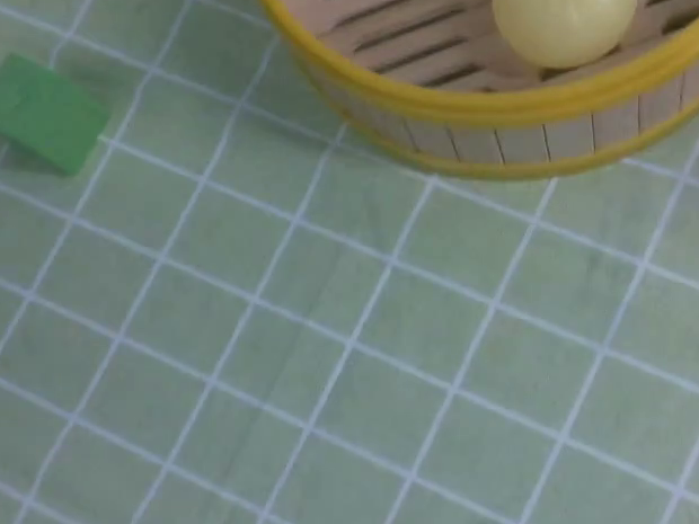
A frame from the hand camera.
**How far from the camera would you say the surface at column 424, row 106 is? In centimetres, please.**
38.0 cm.

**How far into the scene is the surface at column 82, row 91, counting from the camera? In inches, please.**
19.0 in.

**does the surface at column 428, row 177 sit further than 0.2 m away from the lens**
Yep.

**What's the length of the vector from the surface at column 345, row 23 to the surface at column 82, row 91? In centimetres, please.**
12.9 cm.

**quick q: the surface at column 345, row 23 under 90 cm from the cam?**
Yep.

